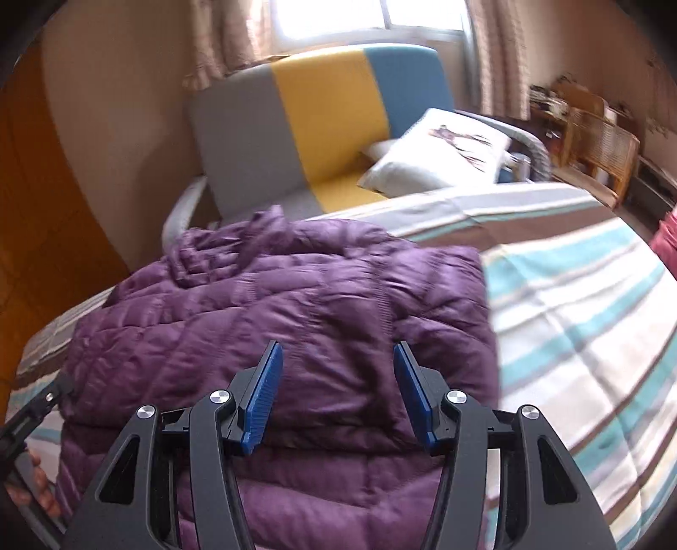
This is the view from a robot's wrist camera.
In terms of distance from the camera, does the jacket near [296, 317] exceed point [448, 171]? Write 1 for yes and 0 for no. 0
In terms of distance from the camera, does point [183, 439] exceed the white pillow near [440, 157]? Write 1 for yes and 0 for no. 0
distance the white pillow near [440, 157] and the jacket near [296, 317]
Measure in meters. 0.613 m
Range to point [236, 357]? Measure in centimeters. 16.6 cm
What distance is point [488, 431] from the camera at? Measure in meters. 0.062 m
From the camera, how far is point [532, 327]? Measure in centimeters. 18.1 cm
